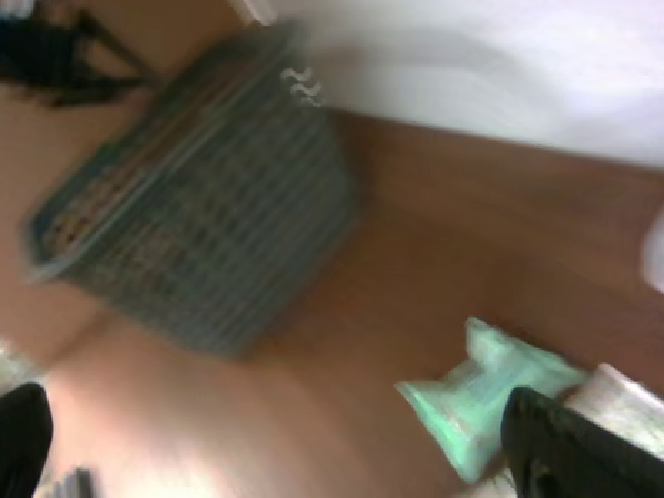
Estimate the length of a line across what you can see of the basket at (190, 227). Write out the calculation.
Real size ≈ 32.8 cm
Opposite edges: (139, 122), (298, 292)
Size in pixels = sqrt((298 - 139)^2 + (292 - 122)^2) = 233 px
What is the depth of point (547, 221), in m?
0.504
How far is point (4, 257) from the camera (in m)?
0.783
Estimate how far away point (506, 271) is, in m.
0.493
